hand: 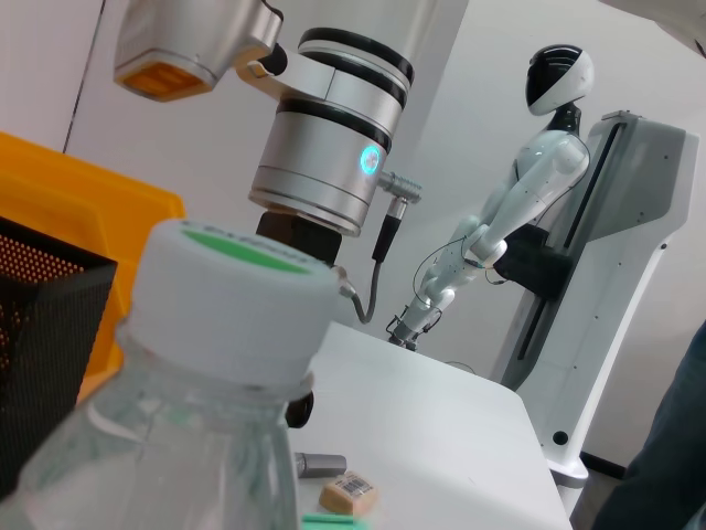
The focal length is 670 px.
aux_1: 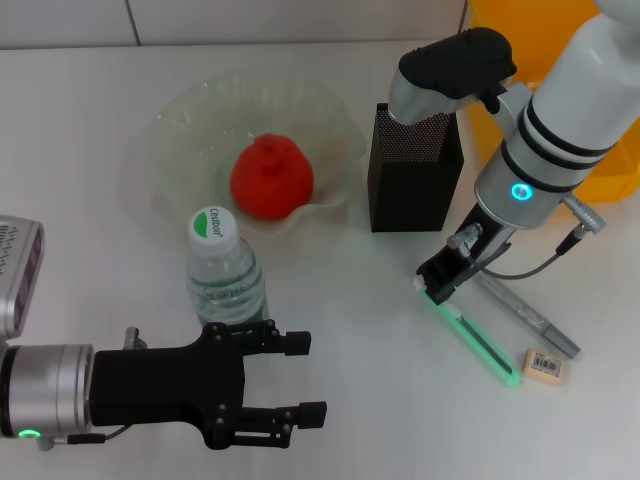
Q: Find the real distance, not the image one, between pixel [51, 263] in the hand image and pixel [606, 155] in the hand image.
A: Roughly 1.91 m
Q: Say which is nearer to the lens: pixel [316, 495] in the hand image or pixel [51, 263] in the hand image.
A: Pixel [51, 263] in the hand image
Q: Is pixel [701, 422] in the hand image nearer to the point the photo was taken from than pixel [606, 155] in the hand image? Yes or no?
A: Yes
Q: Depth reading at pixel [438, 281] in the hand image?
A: Roughly 1.98 m
